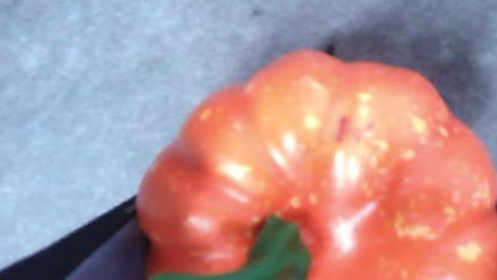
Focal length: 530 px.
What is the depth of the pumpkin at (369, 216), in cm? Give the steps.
True size ~ 7.2 cm
Opposite edges: (139, 216), (496, 216)
Size in the image = 496 - 139 = 357 px
Distance = focal length * true size / size in the image = 530 * 7.2 / 357 = 10.7 cm
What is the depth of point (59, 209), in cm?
16.0
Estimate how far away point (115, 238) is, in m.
0.105
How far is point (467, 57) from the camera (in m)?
0.154
